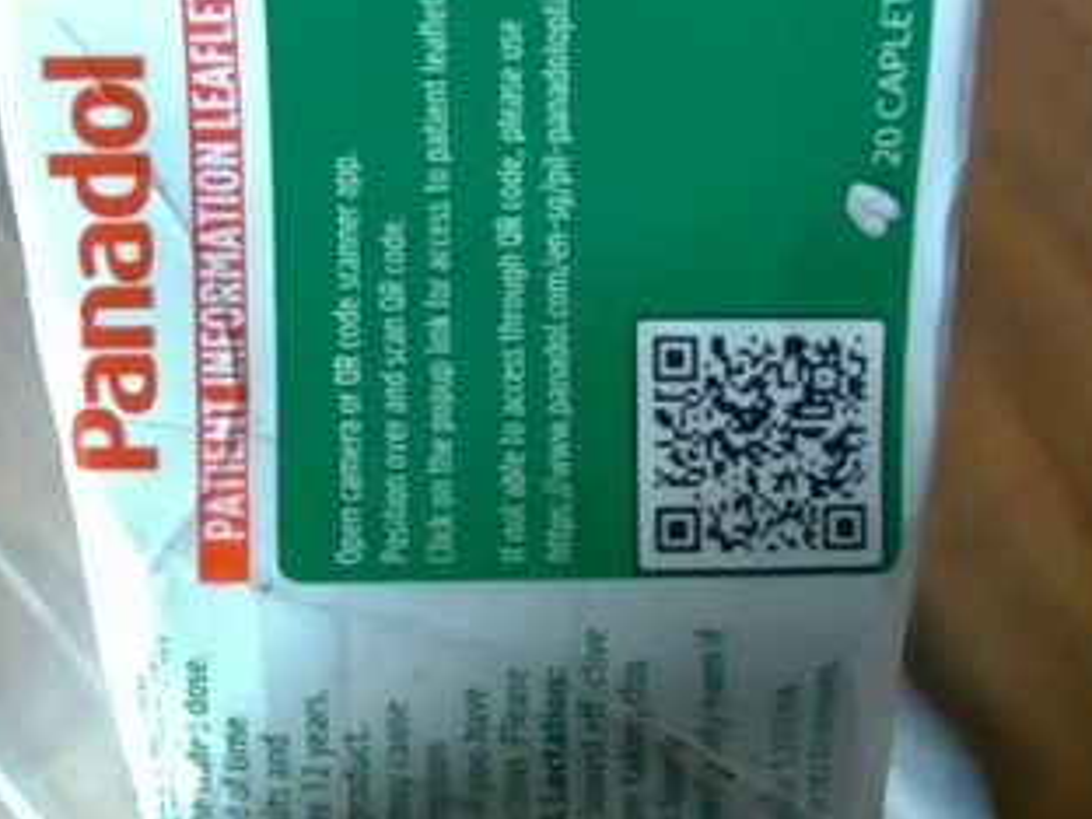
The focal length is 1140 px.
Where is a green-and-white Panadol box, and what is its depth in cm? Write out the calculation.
Position in the image: (481, 152)
Edges: (76, 499), (923, 480)
Size in pixels = √((923 - 76)² + (499 - 480)²) = 847 px
Real size ≈ 4.9 cm
Depth = focal length · real size / size in pixels = 1140 · 4.9 / 847 = 6.6 cm
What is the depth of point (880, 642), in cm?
6.7
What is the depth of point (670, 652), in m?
0.067
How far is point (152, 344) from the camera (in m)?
0.064
